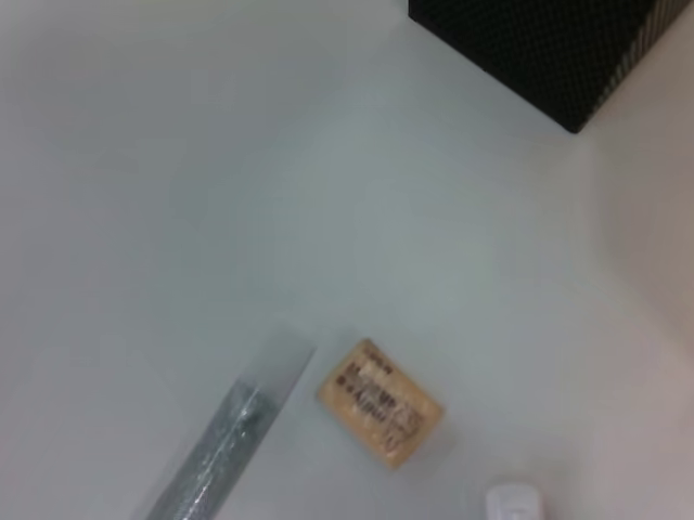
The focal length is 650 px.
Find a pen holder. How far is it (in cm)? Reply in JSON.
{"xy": [543, 43], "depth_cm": 18.8}
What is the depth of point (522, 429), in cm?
19.2
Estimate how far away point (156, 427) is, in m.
0.199
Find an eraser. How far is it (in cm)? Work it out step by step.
Pixel: (380, 402)
Edges: (337, 364), (421, 442)
Span in pixels = sqrt((421 - 337)^2 + (442 - 364)^2) = 115 px
Real span: about 3.2 cm
Distance from the camera = focal length * real span / span in pixels = 650 * 3.2 / 115 = 18.1 cm
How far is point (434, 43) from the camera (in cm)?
22.4
